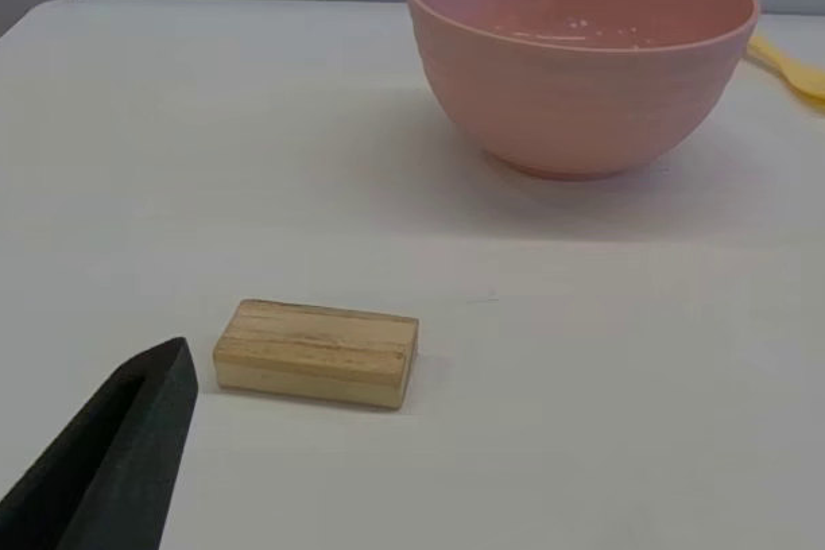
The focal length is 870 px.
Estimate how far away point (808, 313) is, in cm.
32.1
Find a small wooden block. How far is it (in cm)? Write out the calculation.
Location: (297, 349)
Edge pixels: (219, 340), (412, 364)
Span in pixels = √((412 − 219)² + (364 − 340)²) = 194 px
Physical span ≈ 6.2 cm
Depth = focal length × physical span / span in pixels = 870 × 6.2 / 194 = 27.8 cm
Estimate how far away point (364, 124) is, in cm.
43.3
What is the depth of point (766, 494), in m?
0.253
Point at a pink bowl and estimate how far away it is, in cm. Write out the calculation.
Location: (560, 86)
Edge pixels: (422, 59), (738, 59)
Span in pixels = 738 − 422 = 316 px
Physical span ≈ 12.5 cm
Depth = focal length × physical span / span in pixels = 870 × 12.5 / 316 = 34.4 cm
